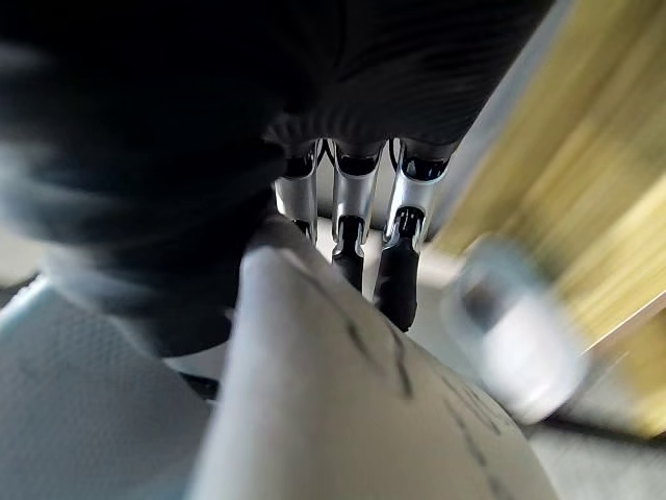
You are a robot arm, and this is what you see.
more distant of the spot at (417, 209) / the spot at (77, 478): spot at (417, 209)
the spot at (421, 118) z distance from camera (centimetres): 6.1
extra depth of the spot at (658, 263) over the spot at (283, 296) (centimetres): 18.7
